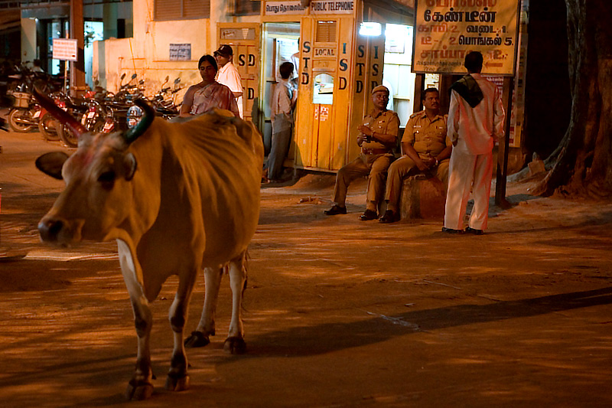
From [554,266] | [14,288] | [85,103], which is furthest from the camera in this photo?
[85,103]

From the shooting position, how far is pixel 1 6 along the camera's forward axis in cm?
3638

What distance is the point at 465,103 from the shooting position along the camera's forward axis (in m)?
9.27

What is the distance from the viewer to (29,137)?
20219mm

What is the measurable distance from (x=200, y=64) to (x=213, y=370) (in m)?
5.14

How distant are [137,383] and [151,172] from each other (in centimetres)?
105

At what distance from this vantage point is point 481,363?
482 cm

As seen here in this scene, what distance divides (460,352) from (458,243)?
3.90 metres

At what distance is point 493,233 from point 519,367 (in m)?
4.92

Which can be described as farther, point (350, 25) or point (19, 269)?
point (350, 25)

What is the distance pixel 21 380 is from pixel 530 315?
356 cm

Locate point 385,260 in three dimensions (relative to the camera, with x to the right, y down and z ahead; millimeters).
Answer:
(760, 543, 7844)

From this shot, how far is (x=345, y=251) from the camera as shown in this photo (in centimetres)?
828

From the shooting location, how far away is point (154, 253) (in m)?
4.22

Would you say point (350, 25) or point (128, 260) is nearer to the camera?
point (128, 260)

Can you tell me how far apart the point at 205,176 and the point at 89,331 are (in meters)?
1.46

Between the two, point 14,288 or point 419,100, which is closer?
point 14,288

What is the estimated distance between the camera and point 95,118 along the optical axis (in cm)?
1759

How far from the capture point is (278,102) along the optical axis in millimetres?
14297

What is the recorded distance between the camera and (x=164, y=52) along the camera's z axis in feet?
66.5

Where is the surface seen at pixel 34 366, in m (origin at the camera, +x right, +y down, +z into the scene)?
(-1.51, 0.90, 4.55)

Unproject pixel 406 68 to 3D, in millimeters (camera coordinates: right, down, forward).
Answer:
(1972, -2655, 16031)

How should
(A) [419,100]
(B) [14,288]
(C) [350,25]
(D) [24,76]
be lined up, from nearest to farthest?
(B) [14,288] → (A) [419,100] → (C) [350,25] → (D) [24,76]
